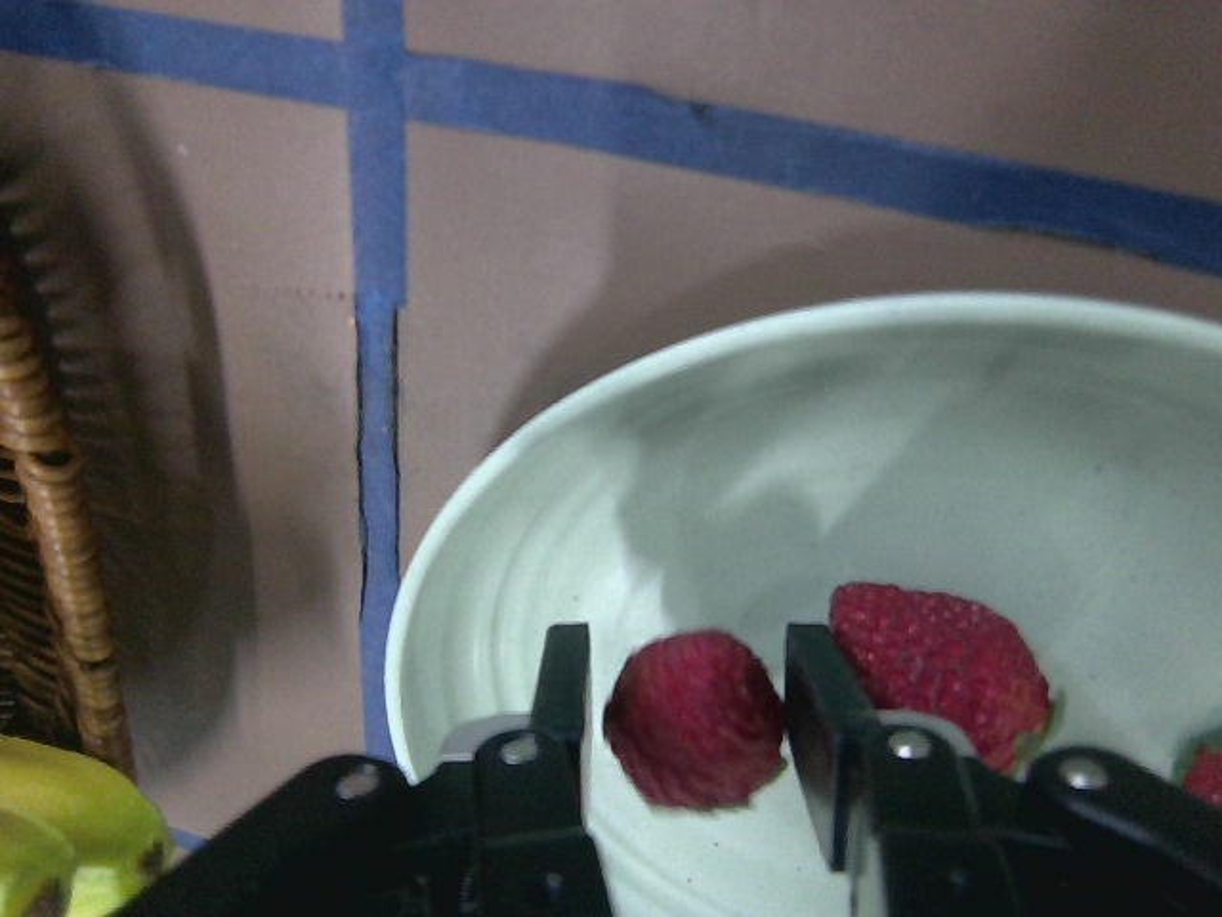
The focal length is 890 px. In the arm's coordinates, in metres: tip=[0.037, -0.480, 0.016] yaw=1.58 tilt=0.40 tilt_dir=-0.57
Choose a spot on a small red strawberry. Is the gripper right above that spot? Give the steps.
Small red strawberry: at (694, 717)
Going straight down, the gripper lands at: (690, 672)
Offset right in the picture ≈ 0.004 m
Offset up in the picture ≈ 0.009 m, after correcting for the viewing angle (in raw pixels, the point is below the landing spot)
Picture right, in the arm's axes = (cos(yaw), sin(yaw)) = (cos(1.58), sin(1.58)) = (-0.009, 1.000)
Picture up, in the arm's axes = (-sin(yaw), cos(yaw)) = (-1.000, -0.009)
Move = offset right × picture right + offset up × picture up = 0.004 × (-0.009, 1.000) + 0.009 × (-1.000, -0.009) = (-0.009, 0.004) m
Goal = tip + move = (0.037, -0.480) + (-0.009, 0.004) = (0.028, -0.476) m
Length of the move = √((-0.009)² + 0.004²) = 0.010 m
Lined up (within 0.02 m)? 0.010 < 0.02, so yes
